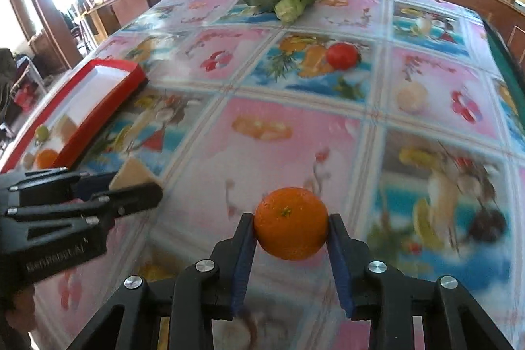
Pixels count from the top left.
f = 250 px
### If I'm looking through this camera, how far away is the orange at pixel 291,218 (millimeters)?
Approximately 104 mm.

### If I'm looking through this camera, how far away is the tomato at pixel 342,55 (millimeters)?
Approximately 223 mm.

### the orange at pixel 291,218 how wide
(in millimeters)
Approximately 34 mm.

